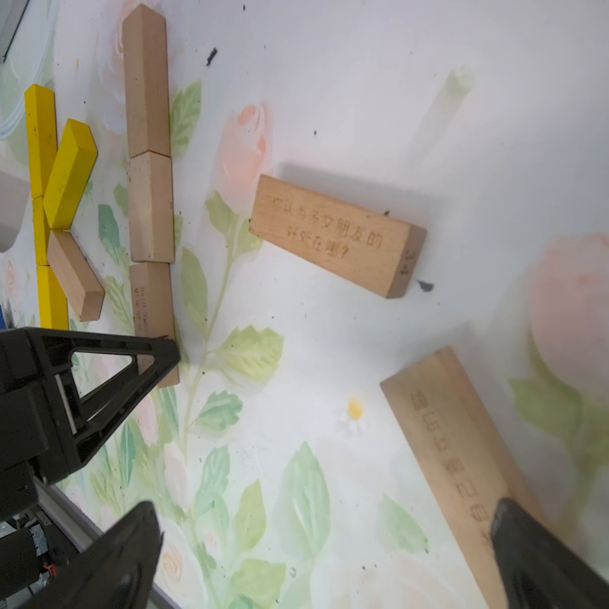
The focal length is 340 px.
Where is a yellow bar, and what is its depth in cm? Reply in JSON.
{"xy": [77, 148], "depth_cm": 26.4}
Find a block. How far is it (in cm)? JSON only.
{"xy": [365, 246], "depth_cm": 12.2}
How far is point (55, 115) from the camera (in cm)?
32.0
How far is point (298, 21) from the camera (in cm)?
14.9
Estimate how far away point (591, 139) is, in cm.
9.5
